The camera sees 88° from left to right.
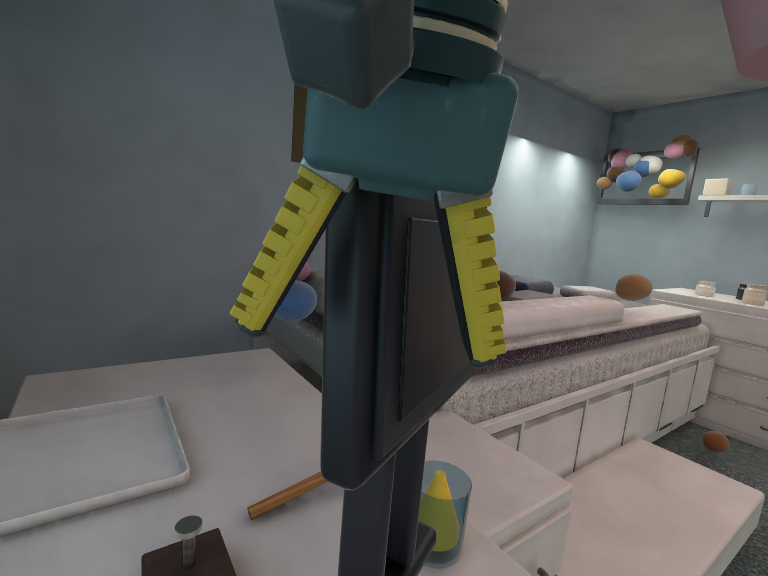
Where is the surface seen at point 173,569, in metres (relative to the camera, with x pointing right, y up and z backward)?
(-0.273, -0.366, -0.518)

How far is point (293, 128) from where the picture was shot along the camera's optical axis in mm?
2398

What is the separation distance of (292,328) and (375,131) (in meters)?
2.034

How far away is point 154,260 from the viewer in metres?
2.104

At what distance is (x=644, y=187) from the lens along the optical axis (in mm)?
4144

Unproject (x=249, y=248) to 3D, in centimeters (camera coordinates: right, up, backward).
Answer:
(-80.3, 23.6, -237.8)

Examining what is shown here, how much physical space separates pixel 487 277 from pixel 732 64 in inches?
165.09

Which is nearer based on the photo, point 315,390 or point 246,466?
point 246,466

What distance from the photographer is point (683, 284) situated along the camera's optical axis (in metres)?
3.888

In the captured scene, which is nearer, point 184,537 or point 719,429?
point 184,537

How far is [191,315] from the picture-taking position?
2.258 m

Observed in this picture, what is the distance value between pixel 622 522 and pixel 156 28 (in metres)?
2.997

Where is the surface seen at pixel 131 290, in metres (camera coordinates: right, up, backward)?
(-1.311, -0.013, -2.069)

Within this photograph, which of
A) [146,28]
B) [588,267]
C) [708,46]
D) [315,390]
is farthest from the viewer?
[588,267]

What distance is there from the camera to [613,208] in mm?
4398

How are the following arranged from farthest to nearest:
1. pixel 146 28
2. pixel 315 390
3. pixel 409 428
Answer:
pixel 146 28 > pixel 315 390 > pixel 409 428

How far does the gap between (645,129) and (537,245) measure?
5.499 ft

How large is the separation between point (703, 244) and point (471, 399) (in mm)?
3639

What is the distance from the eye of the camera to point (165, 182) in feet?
6.791

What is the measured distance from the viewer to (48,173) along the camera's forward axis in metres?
1.802

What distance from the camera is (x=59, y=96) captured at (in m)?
1.777

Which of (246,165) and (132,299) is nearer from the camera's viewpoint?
(132,299)

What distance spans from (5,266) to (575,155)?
4543 millimetres
